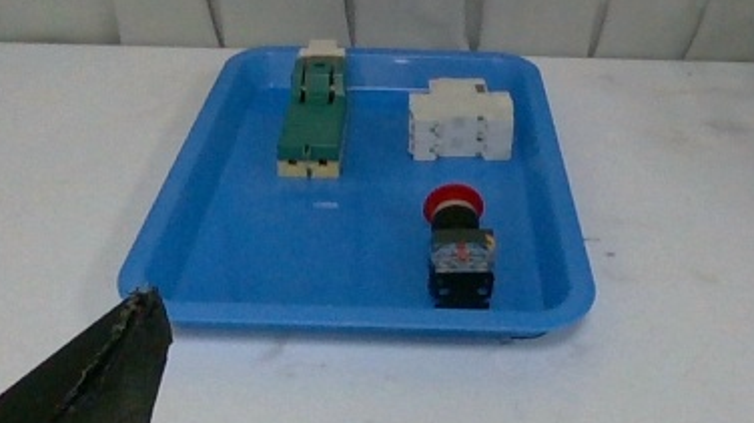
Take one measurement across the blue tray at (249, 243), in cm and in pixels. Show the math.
Real size ≈ 26.2 cm
Opposite edges: (164, 183), (573, 197)
Apparent size = √((573 − 164)² + (197 − 183)²) = 409 px
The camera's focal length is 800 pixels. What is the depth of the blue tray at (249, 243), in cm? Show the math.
Depth = focal length × real size ÷ apparent size = 800 × 26.2 ÷ 409 = 51.2 cm
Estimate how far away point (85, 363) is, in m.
0.08
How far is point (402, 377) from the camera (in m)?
0.43
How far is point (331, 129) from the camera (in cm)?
57.7
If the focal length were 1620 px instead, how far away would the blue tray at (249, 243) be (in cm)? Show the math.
Depth = focal length × real size ÷ apparent size = 1620 × 26.2 ÷ 409 = 103.8 cm
